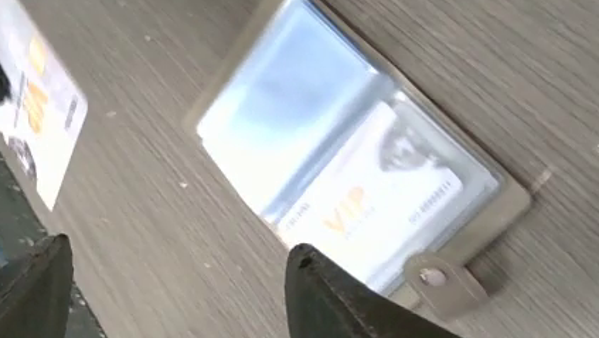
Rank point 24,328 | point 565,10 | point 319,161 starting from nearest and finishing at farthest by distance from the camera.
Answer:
point 24,328 → point 565,10 → point 319,161

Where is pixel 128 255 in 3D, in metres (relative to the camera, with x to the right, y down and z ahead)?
(-0.112, 0.057, 0.389)

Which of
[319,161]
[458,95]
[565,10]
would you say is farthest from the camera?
[319,161]

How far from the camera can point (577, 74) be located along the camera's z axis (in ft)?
0.83

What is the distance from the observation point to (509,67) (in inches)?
10.41

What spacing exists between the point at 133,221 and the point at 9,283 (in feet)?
0.94

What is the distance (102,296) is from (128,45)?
0.560 feet

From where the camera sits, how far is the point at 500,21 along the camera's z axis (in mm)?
266

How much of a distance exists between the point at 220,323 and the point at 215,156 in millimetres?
97

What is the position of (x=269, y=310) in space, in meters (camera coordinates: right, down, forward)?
(-0.017, 0.076, 0.330)

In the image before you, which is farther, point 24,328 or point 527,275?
point 527,275

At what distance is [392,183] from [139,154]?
174mm

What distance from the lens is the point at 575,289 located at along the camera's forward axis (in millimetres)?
254

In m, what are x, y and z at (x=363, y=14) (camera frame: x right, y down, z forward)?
(0.028, -0.072, 0.296)

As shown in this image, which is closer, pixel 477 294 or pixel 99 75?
pixel 477 294

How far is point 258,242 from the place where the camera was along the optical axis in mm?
333

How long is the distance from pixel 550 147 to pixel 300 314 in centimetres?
16.5

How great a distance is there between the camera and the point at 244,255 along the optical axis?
33.8 cm

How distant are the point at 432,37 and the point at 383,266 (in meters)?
0.10

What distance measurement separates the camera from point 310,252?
0.14 m

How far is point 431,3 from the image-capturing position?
0.28 meters

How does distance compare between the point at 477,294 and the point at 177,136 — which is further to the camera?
the point at 177,136

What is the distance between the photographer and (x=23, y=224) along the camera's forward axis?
1.485 ft
